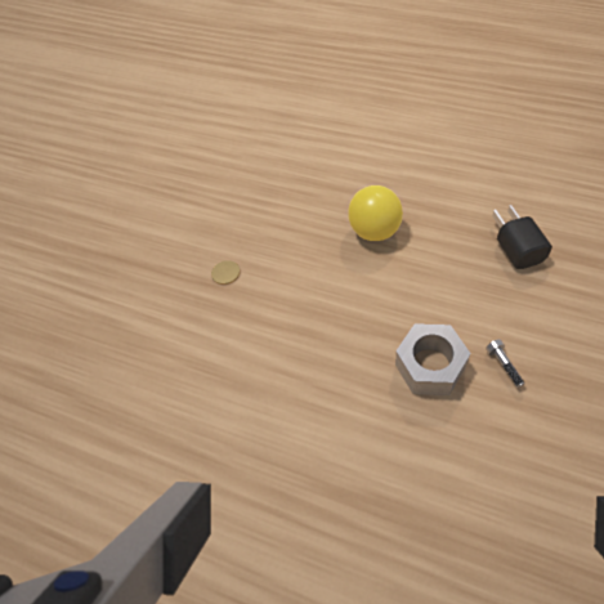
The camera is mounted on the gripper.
Where's the coin relative to you, gripper frame, all three ways?
1. 110 mm to the right, 62 mm down and 242 mm forward
2. 110 mm to the left, 62 mm down and 242 mm forward
3. 110 mm to the left, 62 mm up and 242 mm forward
4. 110 mm to the right, 62 mm up and 242 mm forward
3

Sideways distance, fingertips to the nut?
1. 37 mm to the left
2. 37 mm to the right
2

Determine if the end effector, advanced 150 mm along its pointing direction, would still be short of the nut.
1. Yes
2. No
1

Lateral offset, tool tip to the spot at 132,256?
1. 185 mm to the right
2. 185 mm to the left
2

